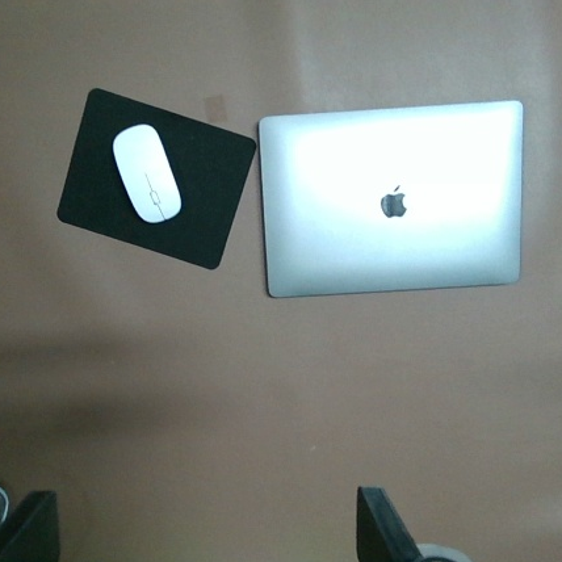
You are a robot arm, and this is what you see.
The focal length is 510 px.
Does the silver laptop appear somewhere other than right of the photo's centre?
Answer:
no
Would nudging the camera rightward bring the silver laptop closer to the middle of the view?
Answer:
yes
